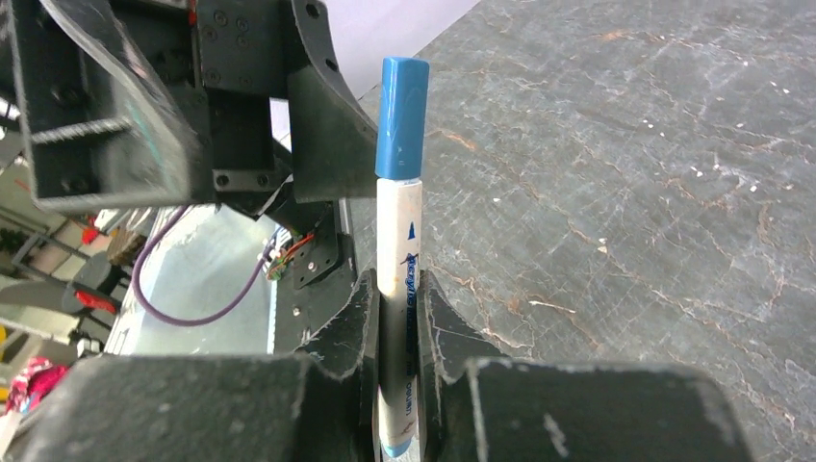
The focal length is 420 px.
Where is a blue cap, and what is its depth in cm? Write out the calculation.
Pixel: (402, 130)
Edge pixels: (398, 180), (406, 57)
Size in the image = √((406 − 398)² + (180 − 57)²) = 123 px
True size ≈ 3.0 cm
Depth = focal length × true size / size in the image = 420 × 3.0 / 123 = 10.2 cm
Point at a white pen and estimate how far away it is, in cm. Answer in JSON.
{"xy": [396, 242], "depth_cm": 11.3}
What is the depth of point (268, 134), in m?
0.21
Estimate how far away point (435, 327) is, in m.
0.09
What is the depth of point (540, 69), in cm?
43.5
